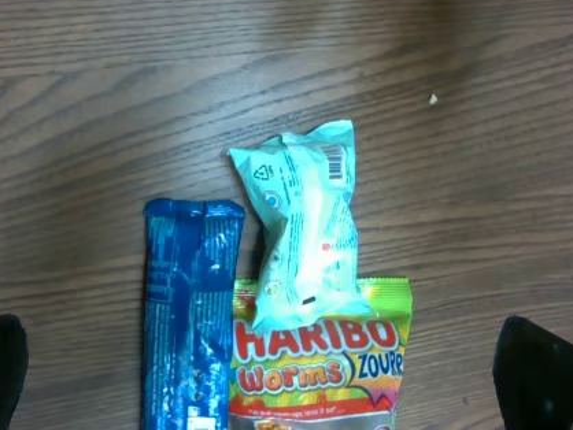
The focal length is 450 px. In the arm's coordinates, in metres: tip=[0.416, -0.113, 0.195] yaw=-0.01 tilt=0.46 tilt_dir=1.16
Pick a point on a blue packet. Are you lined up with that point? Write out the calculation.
Blue packet: pixel (195, 226)
Going straight down, the gripper lands at: (197, 230)
Error right in the picture ≈ -0.001 m
Error up in the picture ≈ 0.002 m
Picture right, in the arm's axes = (cos(yaw), sin(yaw)) = (cos(-0.01), sin(-0.01)) = (1.000, -0.010)
Picture up, in the arm's axes = (-sin(yaw), cos(yaw)) = (0.010, 1.000)
Move = error right × picture right + error up × picture up = -0.001 × (1.000, -0.010) + 0.002 × (0.010, 1.000) = (-0.001, 0.002) m
New position = tip + move = (0.416, -0.113) + (-0.001, 0.002) = (0.415, -0.111) m
Length of the move = √((-0.001)² + 0.002²) = 0.002 m
Lined up (within 0.02 m)? 0.002 < 0.02, so yes
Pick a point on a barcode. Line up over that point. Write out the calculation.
Barcode: pixel (332, 151)
Going straight down, the gripper lands at: (197, 230)
Error right in the picture ≈ 0.083 m
Error up in the picture ≈ 0.049 m
Picture right, in the arm's axes = (cos(yaw), sin(yaw)) = (cos(-0.01), sin(-0.01)) = (1.000, -0.010)
Picture up, in the arm's axes = (-sin(yaw), cos(yaw)) = (0.010, 1.000)
Move = error right × picture right + error up × picture up = 0.083 × (1.000, -0.010) + 0.049 × (0.010, 1.000) = (0.083, 0.048) m
New position = tip + move = (0.416, -0.113) + (0.083, 0.048) = (0.499, -0.065) m
Length of the move = √(0.083² + 0.048²) = 0.096 m
Lined up to begin with (within 0.02 m)? 0.096 ≥ 0.02, so no
